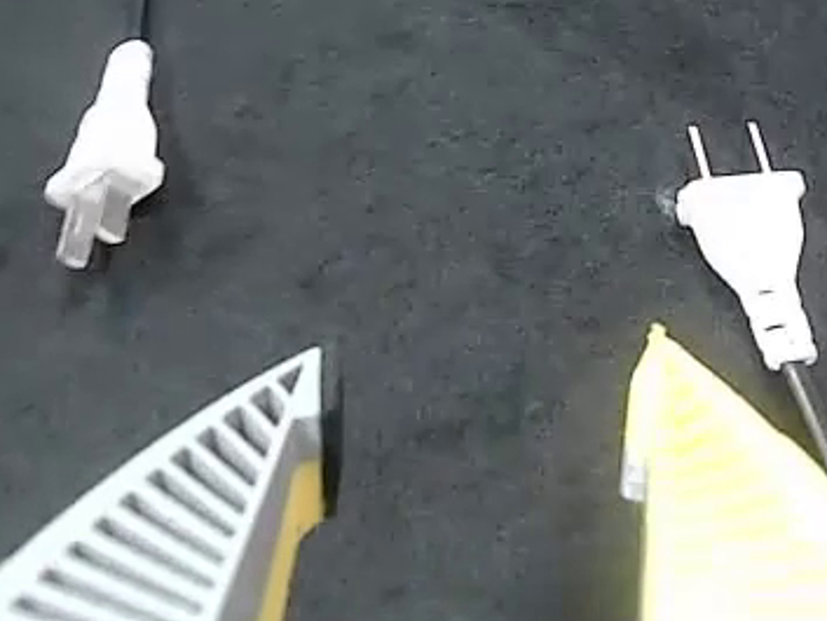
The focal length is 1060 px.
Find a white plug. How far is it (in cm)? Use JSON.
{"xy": [113, 167], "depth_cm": 21.1}
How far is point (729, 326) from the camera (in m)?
0.21
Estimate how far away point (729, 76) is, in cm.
23.6
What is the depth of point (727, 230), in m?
0.21
